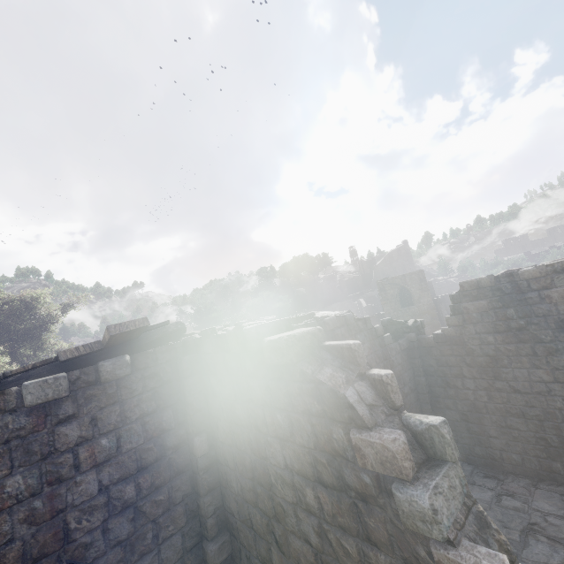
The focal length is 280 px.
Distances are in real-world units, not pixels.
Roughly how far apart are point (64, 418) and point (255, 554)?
12.4 feet

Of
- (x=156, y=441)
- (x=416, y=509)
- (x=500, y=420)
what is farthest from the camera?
(x=500, y=420)

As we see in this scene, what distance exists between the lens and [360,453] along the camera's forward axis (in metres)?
2.86

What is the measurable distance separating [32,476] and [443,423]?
557 cm

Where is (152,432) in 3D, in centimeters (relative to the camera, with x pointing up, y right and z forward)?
(-280, -239, 521)

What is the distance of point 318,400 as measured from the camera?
3312 mm

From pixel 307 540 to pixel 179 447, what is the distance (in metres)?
2.90

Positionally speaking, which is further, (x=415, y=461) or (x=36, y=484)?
(x=36, y=484)

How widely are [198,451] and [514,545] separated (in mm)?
8619

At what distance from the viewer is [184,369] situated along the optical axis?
18.3 feet

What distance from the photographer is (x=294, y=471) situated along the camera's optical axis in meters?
3.77

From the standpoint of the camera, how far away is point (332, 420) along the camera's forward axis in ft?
10.4

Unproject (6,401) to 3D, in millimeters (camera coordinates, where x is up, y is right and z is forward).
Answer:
(-1779, -4047, 4156)

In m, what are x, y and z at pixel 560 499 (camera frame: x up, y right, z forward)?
(-6.49, 8.24, 8.35)

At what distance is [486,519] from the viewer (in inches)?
103

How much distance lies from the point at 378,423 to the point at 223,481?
3957 mm

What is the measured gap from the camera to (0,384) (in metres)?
4.57

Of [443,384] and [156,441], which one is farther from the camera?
[443,384]

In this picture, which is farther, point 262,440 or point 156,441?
point 156,441

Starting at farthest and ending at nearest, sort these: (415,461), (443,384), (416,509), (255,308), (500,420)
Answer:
(255,308) → (443,384) → (500,420) → (415,461) → (416,509)

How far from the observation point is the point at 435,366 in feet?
37.8

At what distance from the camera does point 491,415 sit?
10.2 meters

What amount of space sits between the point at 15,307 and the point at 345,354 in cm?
2876
